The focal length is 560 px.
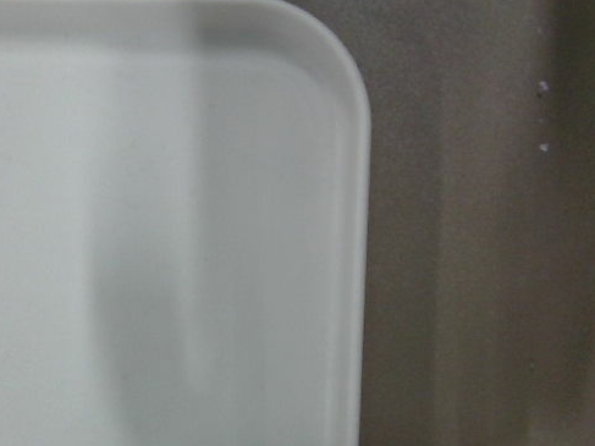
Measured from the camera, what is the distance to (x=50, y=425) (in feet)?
0.547

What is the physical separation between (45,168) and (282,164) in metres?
0.070

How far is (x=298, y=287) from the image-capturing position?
160mm

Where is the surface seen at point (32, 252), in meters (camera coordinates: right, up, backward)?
(-0.077, -0.009, -0.168)

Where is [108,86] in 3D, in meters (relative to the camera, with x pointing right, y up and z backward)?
(-0.055, 0.040, -0.165)

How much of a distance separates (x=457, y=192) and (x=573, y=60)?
0.049 metres

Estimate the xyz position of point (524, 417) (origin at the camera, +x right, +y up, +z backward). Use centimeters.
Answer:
(6.3, -5.4, -15.4)

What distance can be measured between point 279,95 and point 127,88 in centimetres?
4.4

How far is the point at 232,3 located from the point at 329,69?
33mm

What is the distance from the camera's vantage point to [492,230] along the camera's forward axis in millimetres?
156

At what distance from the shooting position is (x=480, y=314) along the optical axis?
156mm

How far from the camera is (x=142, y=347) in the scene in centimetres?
16.5

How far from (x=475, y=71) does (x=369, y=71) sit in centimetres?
3.0

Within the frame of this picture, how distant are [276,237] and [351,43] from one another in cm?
5.9

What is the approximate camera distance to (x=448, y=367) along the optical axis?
15.7 cm

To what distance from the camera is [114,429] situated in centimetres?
16.5

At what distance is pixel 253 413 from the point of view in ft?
0.529

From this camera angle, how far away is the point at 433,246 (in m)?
0.157
